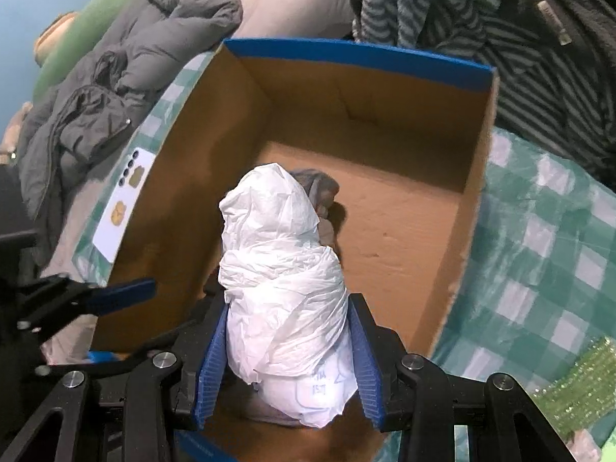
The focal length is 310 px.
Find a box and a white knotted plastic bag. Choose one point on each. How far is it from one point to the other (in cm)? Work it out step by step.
Box: pixel (399, 124), depth: about 26.4 cm
White knotted plastic bag: pixel (283, 281), depth: about 11.1 cm
Offset across the image: about 15.1 cm
Depth offset = 26.4 - 11.1 = 15.3 cm
Distance = sqrt(offset across the image^2 + depth offset^2) = sqrt(15.1^2 + 15.3^2) = 21.5 cm
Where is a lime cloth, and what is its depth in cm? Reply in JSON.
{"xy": [102, 9], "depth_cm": 94.0}
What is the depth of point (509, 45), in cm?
30.3
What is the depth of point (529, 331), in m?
0.191
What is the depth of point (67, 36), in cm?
100.7
